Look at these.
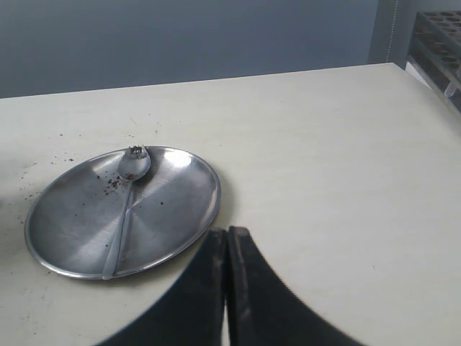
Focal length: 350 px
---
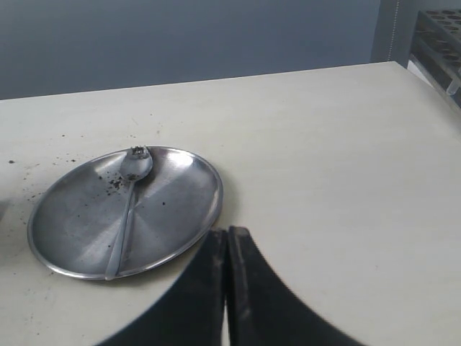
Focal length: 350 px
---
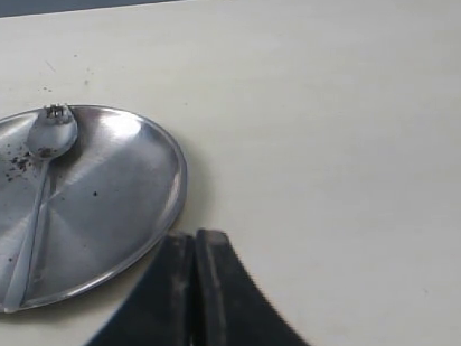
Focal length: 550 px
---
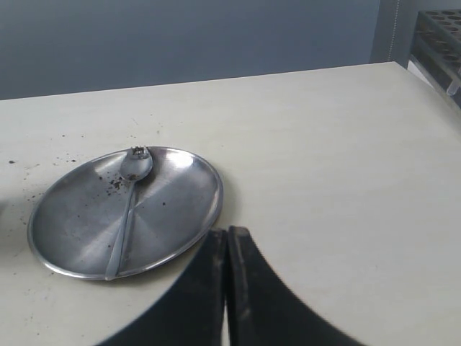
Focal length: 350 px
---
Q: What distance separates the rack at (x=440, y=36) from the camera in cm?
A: 54.6
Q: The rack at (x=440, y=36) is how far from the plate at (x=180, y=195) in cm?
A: 46.1
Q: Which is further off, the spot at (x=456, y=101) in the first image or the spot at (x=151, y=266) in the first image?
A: spot at (x=456, y=101) in the first image
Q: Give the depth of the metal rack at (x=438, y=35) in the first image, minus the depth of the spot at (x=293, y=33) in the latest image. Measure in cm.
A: -29.3
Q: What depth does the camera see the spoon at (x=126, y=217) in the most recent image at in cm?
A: 38.7
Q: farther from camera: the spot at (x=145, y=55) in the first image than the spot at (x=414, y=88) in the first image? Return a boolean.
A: True
